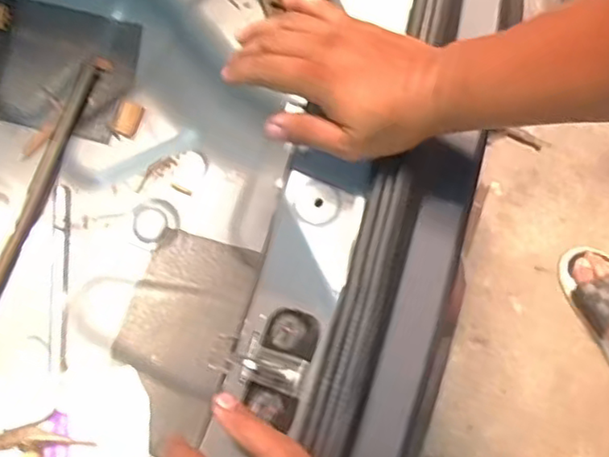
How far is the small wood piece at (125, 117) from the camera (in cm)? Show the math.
Edge pixels: (134, 102), (120, 135)
True size ≈ 4.2 cm
Apparent size = √((134 - 120)² + (135 - 102)²) = 36 px
Focal length ≈ 620 px
Depth = focal length × true size / apparent size = 620 × 4.2 / 36 = 72.3 cm
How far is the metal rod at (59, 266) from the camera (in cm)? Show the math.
Edge pixels: (62, 184), (59, 370)
True size ≈ 20.8 cm
Apparent size = √((62 - 59)² + (370 - 184)²) = 186 px
Depth = focal length × true size / apparent size = 620 × 20.8 / 186 = 69.3 cm
